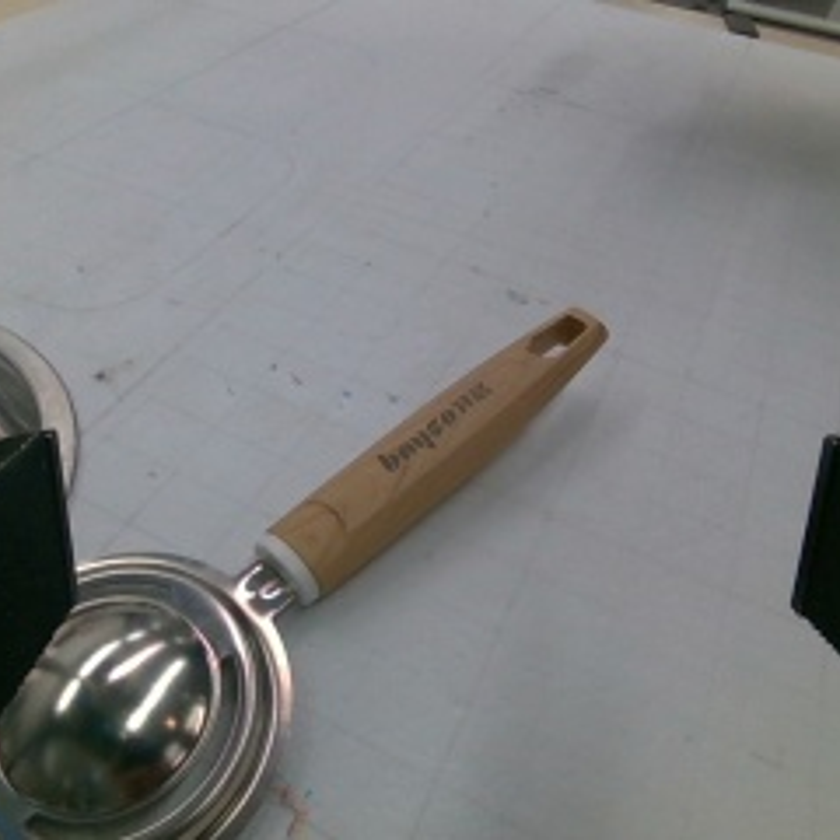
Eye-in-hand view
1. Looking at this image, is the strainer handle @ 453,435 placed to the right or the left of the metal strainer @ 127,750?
right
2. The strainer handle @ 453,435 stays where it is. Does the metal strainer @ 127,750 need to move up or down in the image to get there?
up
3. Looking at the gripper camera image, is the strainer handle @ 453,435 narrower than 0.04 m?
yes
